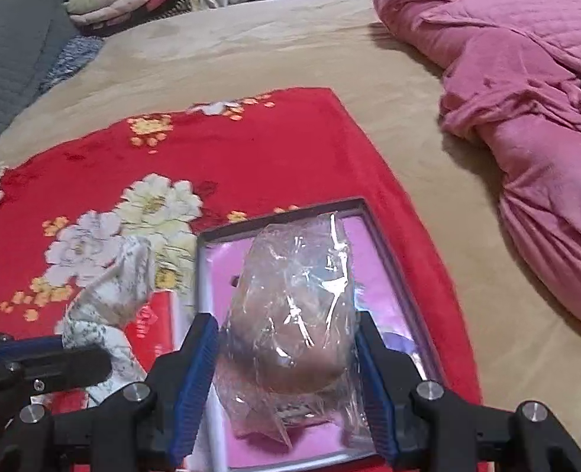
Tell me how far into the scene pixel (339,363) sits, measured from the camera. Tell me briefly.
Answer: 9.9 cm or so.
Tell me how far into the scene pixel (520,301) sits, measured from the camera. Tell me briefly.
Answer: 36.9 cm or so.
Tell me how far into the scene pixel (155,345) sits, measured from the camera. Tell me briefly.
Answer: 30.0 cm or so.
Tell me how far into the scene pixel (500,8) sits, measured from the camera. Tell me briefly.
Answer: 60.3 cm or so.
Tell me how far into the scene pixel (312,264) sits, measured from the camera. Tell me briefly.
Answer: 11.4 cm or so.
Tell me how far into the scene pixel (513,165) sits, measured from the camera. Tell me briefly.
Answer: 41.6 cm or so.
